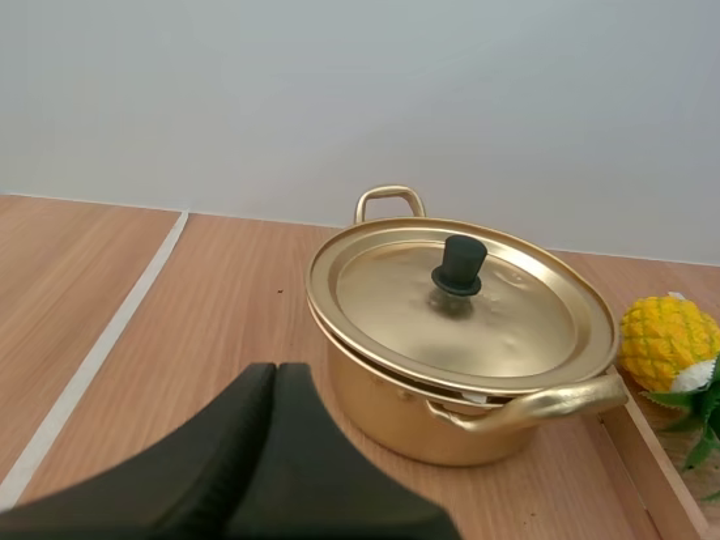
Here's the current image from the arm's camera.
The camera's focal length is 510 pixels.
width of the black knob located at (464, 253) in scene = 2.1 centimeters
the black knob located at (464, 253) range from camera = 27.2 centimeters
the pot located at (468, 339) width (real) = 15.9 centimeters
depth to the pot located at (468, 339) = 25.2 centimeters
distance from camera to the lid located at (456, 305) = 27.2 centimeters
